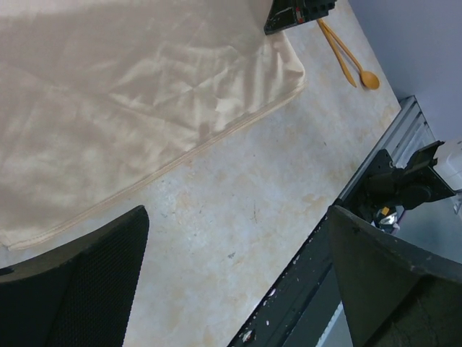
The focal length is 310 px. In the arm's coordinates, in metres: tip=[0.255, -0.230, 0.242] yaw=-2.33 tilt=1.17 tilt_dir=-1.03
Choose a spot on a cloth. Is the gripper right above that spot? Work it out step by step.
Cloth: pixel (84, 90)
Spot straight below the gripper: (124, 230)
Gap right in the picture ≈ -0.056 m
Gap up in the picture ≈ 0.147 m
Picture right, in the arm's axes = (cos(yaw), sin(yaw)) = (cos(-2.33), sin(-2.33)) = (-0.688, -0.725)
Picture up, in the arm's axes = (-sin(yaw), cos(yaw)) = (0.725, -0.688)
Move = gap right × picture right + gap up × picture up = -0.056 × (-0.688, -0.725) + 0.147 × (0.725, -0.688) = (0.145, -0.061) m
Target = tip + move = (0.255, -0.230) + (0.145, -0.061) = (0.400, -0.291) m
Distance to move = √(0.145² + (-0.061)²) = 0.157 m
Lined up (within 0.02 m)? 0.157 ≥ 0.02, so no
